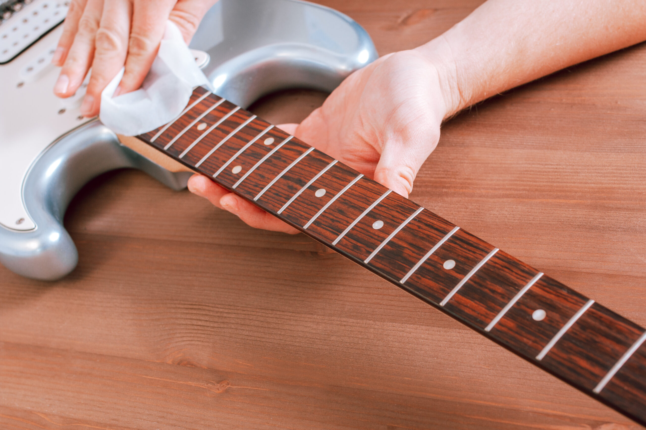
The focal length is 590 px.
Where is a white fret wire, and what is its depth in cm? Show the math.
Pixel: (262, 161)
Edge pixels: (232, 188), (292, 136)
Apparent size = √((292 - 232)² + (188 - 136)²) = 79 px
Real size ≈ 4.6 cm
Distance = focal length × real size / apparent size = 590 × 4.6 / 79 = 34.4 cm
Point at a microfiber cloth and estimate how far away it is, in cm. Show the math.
Pixel: (154, 90)
Edge pixels: (113, 130), (190, 53)
Apparent size = √((190 - 113)² + (130 - 53)²) = 109 px
Real size ≈ 7.5 cm
Distance = focal length × real size / apparent size = 590 × 7.5 / 109 = 40.6 cm
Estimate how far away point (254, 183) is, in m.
0.33
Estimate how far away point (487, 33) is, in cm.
41.5
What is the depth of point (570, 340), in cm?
24.9
